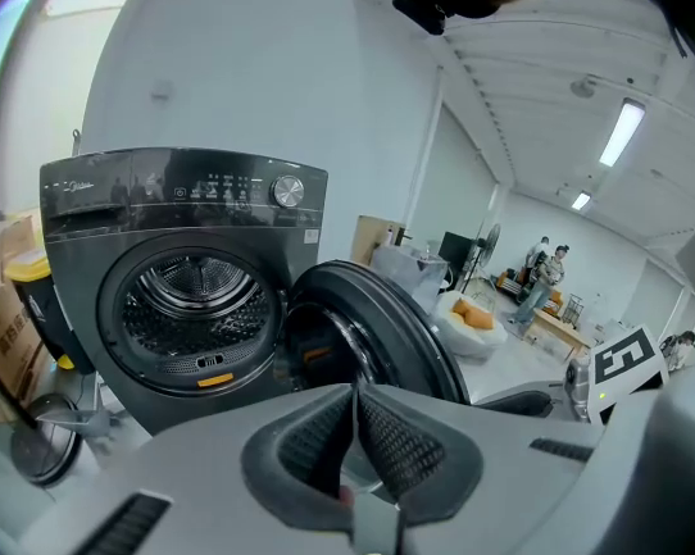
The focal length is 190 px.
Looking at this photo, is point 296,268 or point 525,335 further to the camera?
point 525,335

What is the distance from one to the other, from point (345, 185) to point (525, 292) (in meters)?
3.859

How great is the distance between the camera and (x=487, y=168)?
3.066 meters

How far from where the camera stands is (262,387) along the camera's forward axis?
55.2 centimetres

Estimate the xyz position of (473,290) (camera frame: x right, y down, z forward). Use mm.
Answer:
(2456, 235, 3363)

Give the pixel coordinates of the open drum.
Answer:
(190,304)

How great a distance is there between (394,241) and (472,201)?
99.65 inches

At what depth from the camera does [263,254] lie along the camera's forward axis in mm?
417

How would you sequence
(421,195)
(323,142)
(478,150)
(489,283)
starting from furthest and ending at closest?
(489,283) > (478,150) > (421,195) > (323,142)

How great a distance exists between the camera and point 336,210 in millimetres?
1403

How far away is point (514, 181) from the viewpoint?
3.510 m

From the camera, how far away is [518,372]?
154.7 centimetres

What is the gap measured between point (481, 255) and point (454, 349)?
185.8 cm

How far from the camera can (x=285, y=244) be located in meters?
0.440

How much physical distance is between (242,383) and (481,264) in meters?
3.435

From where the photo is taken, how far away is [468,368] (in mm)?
1547

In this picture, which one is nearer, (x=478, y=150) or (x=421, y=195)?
(x=421, y=195)

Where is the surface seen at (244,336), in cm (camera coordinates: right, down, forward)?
(-32.9, 18.6, 56.1)
